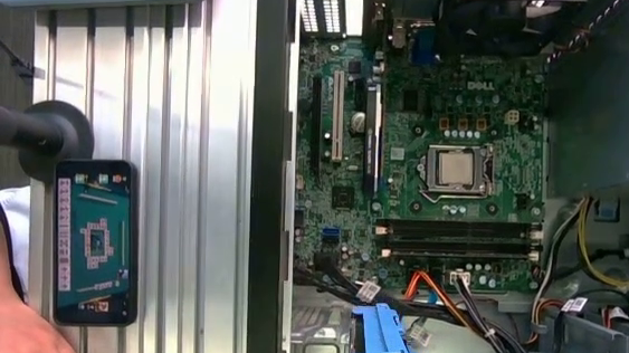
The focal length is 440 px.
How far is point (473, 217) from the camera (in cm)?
43.3
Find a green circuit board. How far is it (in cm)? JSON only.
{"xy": [477, 106], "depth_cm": 43.4}
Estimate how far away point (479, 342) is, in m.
0.449
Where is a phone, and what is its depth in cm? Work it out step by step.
Pixel: (95, 190)
Edge pixels: (96, 160), (96, 325)
Size in pixels = 325 - 160 = 165 px
True size ≈ 16.5 cm
Distance = focal length · true size / size in pixels = 440 · 16.5 / 165 = 44.0 cm
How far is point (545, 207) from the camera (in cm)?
44.4
